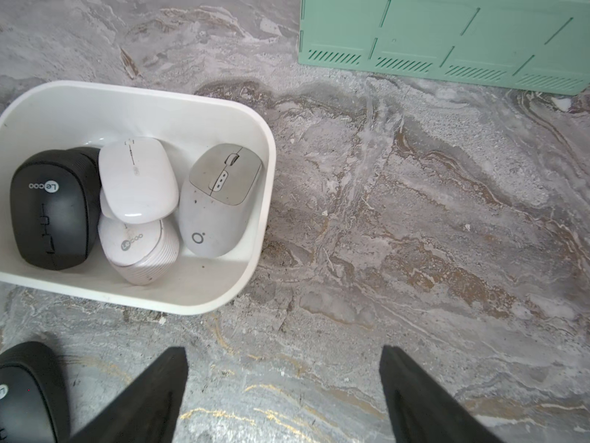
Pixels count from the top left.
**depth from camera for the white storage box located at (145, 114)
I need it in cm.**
Looks like 24.0 cm.

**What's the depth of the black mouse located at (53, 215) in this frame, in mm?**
200 mm from the camera.

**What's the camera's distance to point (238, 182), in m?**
The depth is 0.228 m.

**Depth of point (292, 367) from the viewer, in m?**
0.222 m, roughly.

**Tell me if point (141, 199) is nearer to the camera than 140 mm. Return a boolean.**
false

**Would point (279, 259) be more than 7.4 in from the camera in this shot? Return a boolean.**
true

